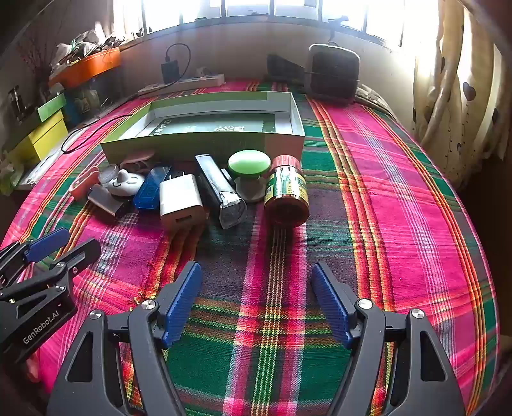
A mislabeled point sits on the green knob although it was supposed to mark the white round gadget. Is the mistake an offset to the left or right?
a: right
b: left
a
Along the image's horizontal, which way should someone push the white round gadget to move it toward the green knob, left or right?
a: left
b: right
b
